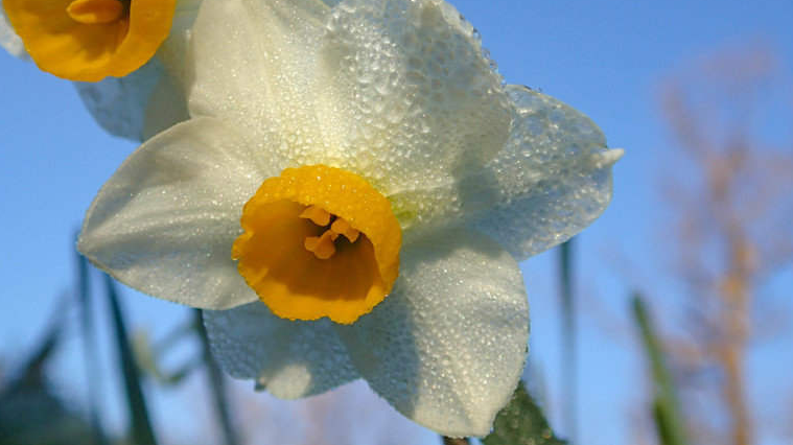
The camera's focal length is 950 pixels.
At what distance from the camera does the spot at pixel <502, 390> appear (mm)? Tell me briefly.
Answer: Estimated at 65 millimeters.
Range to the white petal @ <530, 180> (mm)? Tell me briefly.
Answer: Maybe 70 millimeters.
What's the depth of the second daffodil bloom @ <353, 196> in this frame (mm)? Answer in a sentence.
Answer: Its depth is about 67 millimeters.
